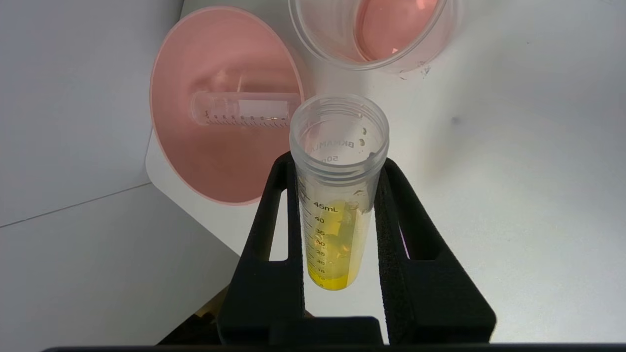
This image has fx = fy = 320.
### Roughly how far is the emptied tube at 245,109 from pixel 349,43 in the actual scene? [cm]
9.9

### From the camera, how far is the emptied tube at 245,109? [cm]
26.7

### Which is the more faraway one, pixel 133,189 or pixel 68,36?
pixel 133,189

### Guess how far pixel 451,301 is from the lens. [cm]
6.8

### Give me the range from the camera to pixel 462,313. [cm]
6.6

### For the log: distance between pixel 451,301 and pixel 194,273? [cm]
67.8

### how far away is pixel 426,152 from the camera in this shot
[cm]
26.0

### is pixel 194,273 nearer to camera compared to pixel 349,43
no

